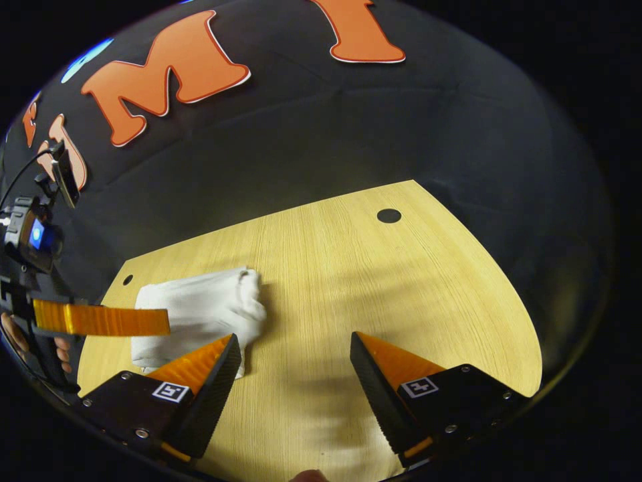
the spot at (251, 131) range from camera (inches) ... 14
distance camera to the spot at (268, 201) (inches) ... 21
the spot at (207, 199) vs the spot at (297, 408) nearer ... spot at (297, 408)
the spot at (336, 163) depth value (inches) ... 18
